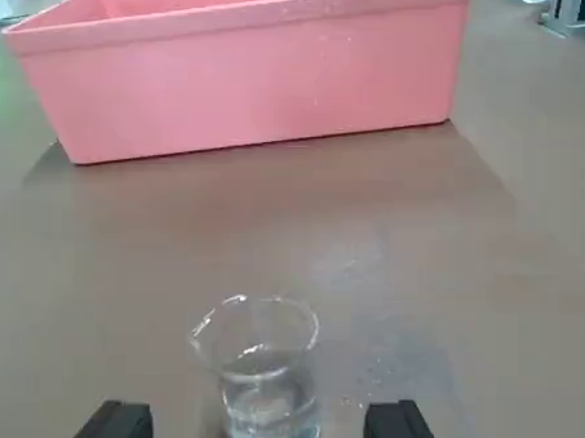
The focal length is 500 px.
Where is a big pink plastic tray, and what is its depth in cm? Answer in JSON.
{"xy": [249, 52], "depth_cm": 34.1}
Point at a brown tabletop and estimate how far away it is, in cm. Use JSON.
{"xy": [574, 279], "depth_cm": 22.9}
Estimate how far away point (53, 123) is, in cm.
36.7
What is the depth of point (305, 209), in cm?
30.4
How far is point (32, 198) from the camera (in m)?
0.356
